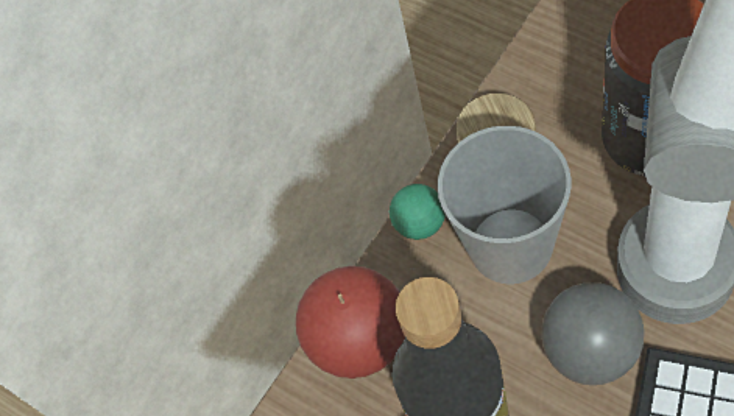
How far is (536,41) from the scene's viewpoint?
0.87 m

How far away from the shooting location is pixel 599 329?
682 mm

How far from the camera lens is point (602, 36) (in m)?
0.86

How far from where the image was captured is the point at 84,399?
1.14 metres

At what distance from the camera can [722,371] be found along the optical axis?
2.322ft

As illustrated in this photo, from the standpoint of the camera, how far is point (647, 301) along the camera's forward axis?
72.5cm

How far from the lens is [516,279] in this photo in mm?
766

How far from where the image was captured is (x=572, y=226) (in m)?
0.79
